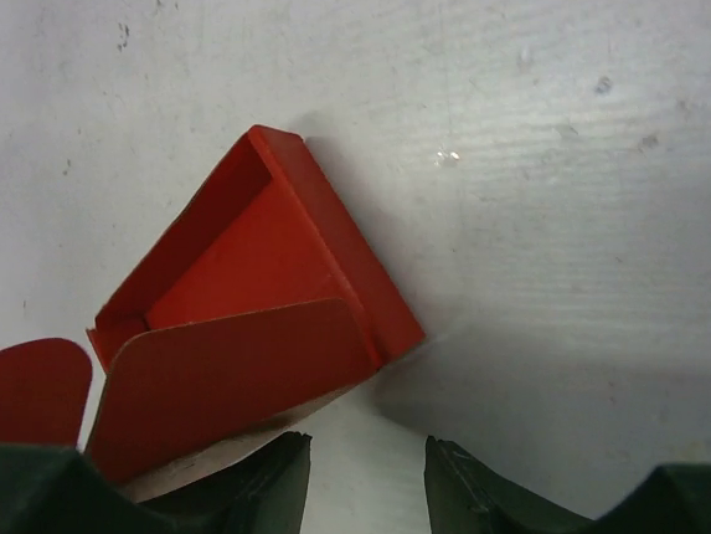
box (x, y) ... (258, 256)
